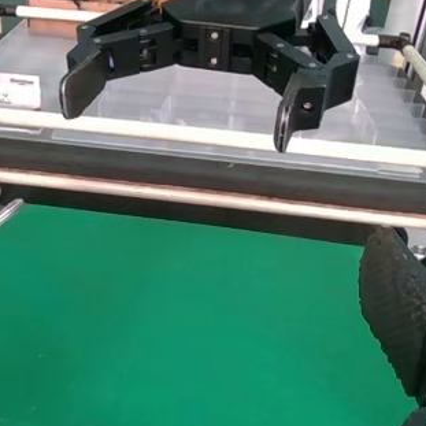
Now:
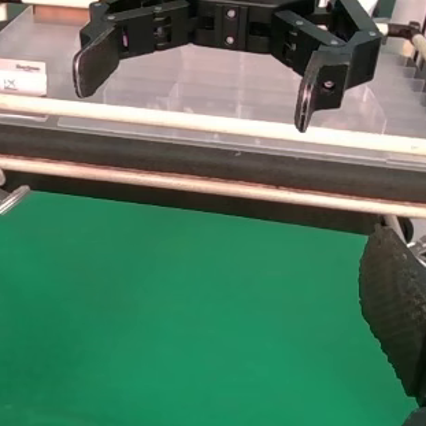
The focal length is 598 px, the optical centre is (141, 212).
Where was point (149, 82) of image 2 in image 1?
[143, 95]
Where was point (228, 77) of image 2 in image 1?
[220, 89]
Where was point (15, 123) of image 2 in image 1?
[10, 136]
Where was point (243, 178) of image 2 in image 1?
[235, 189]
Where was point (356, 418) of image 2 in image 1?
out of view
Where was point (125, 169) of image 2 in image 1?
[119, 181]
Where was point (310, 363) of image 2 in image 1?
[301, 374]
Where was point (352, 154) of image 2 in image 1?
[344, 164]
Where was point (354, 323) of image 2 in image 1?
[345, 334]
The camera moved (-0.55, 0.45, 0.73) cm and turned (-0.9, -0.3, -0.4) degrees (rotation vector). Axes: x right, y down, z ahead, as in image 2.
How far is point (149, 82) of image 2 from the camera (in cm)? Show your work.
Match in image 1: (143, 95)
Lens distortion: small
With the camera's turn undone = (143, 95) rotated by (0.9, 0.3, 0.4) degrees = (147, 85)
Shift in y = 85 − 82 = 3 px, too small to triangulate
Depth by eye ≈ 123.3 cm
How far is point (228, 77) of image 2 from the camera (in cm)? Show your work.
Match in image 1: (220, 89)
Lens distortion: small
With the camera's turn undone = (220, 89) rotated by (0.9, 0.3, 0.4) degrees = (224, 80)
Shift in x = 224 − 228 = -4 px, too small to triangulate
Depth by eye ≈ 127.8 cm
